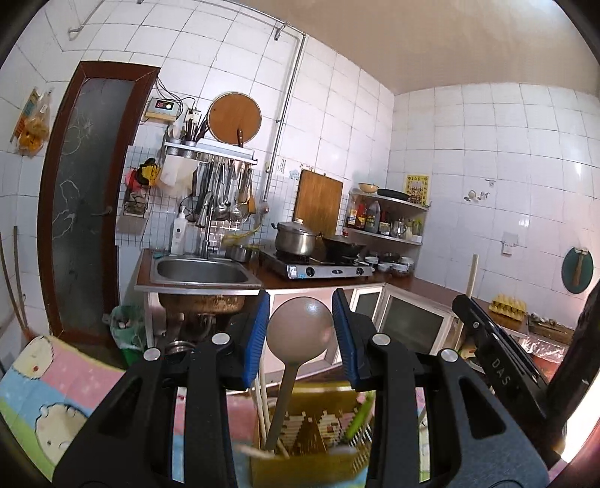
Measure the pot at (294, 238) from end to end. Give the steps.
Actual size ~ 24.1 cm
Edge pixels: (275, 242), (316, 235)
Size in the image = sqrt((316 - 275)**2 + (242 - 235)**2) = 42 px
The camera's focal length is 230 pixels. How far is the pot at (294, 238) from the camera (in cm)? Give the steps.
Distance = focal length * actual size / size in the image = 230 * 24.1 / 42 = 132.0 cm
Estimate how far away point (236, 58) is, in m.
1.206
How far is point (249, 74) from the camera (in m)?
1.292
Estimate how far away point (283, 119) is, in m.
1.477
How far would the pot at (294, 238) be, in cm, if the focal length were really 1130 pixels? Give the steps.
Distance = focal length * actual size / size in the image = 1130 * 24.1 / 42 = 648.4 cm
